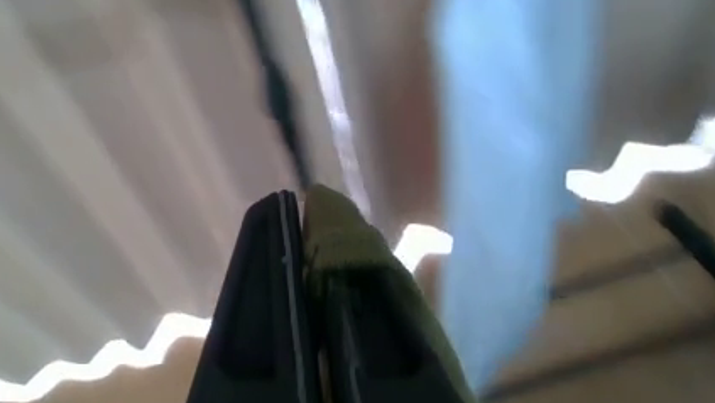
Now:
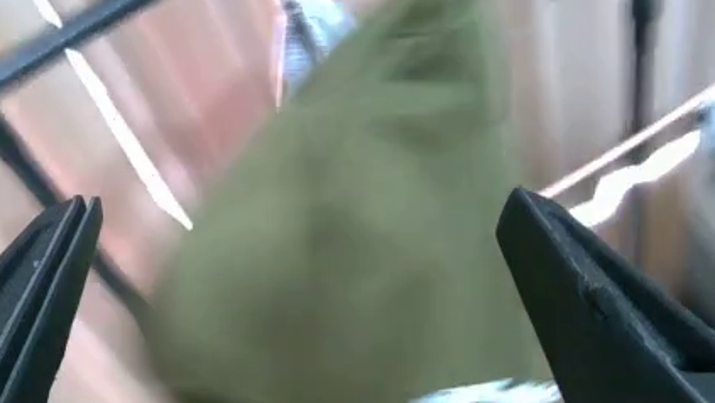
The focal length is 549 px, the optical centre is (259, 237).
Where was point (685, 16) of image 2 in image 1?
out of view
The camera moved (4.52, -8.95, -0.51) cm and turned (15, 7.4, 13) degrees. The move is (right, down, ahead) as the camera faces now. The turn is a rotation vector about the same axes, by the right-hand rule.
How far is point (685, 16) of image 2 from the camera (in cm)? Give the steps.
In image 1: out of view, so can't triangulate
Estimated depth ~ 103.4 cm
